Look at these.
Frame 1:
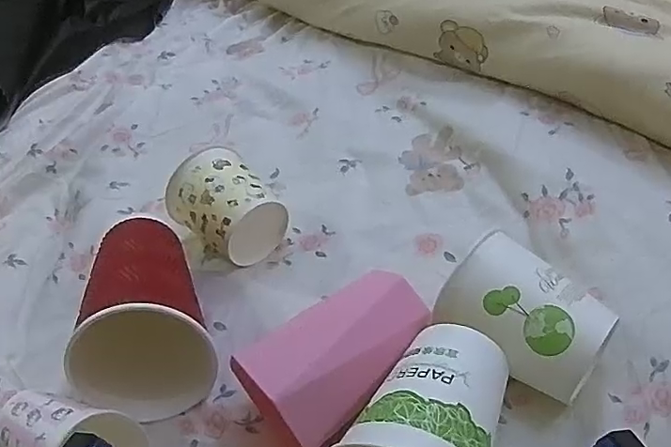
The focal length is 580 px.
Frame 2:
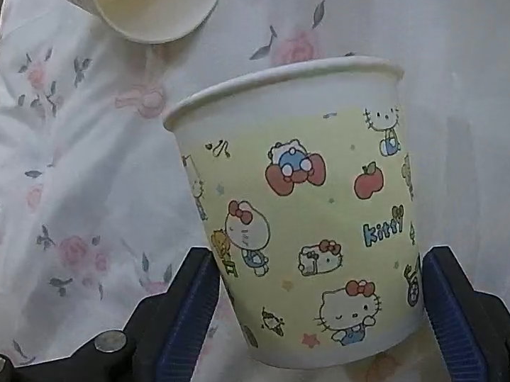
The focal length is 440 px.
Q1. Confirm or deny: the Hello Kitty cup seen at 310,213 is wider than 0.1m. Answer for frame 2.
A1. no

